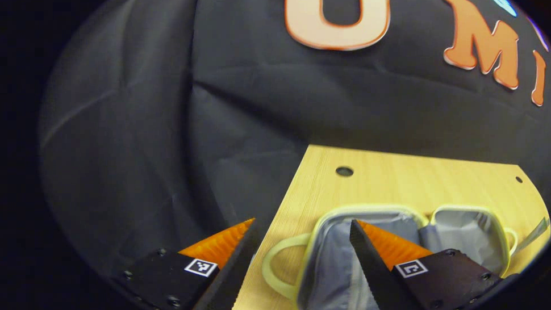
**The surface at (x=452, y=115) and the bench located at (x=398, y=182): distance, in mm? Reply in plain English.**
The bench located at (x=398, y=182) lies at a distance from the surface at (x=452, y=115) of about 328 mm.

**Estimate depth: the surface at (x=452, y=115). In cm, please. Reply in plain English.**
The surface at (x=452, y=115) appears at a camera distance of 36.7 cm.

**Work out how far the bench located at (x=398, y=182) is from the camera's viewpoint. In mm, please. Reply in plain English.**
From the lens, the bench located at (x=398, y=182) is about 463 mm away.

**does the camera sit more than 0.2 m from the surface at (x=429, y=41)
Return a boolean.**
true

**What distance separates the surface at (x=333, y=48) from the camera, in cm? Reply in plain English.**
Seen from the camera, the surface at (x=333, y=48) lies at a depth of 39.0 cm.

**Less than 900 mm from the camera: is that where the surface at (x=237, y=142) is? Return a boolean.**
true

